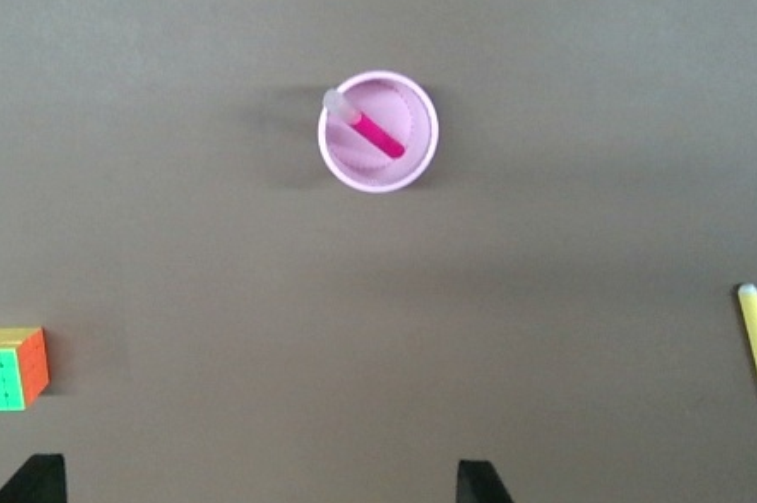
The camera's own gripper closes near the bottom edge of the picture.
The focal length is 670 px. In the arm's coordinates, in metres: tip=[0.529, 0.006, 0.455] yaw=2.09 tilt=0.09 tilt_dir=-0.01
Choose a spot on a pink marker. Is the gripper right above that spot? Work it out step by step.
Pink marker: pixel (338, 105)
Spot straight below the gripper: (313, 234)
Offset right in the picture ~ 0.024 m
Offset up in the picture ~ 0.111 m
Picture right, in the arm's axes = (cos(yaw), sin(yaw)) = (cos(2.09), sin(2.09)) = (-0.496, 0.868)
Picture up, in the arm's axes = (-sin(yaw), cos(yaw)) = (-0.868, -0.496)
Move = offset right * picture right + offset up * picture up = 0.024 * (-0.496, 0.868) + 0.111 * (-0.868, -0.496) = (-0.108, -0.034) m
Target = tip + move = (0.529, 0.006) + (-0.108, -0.034) = (0.421, -0.028) m
Distance to move = sqrt((-0.108)**2 + (-0.034)**2) = 0.113 m
Lined up (within 0.02 m)? 0.113 >= 0.02, so no
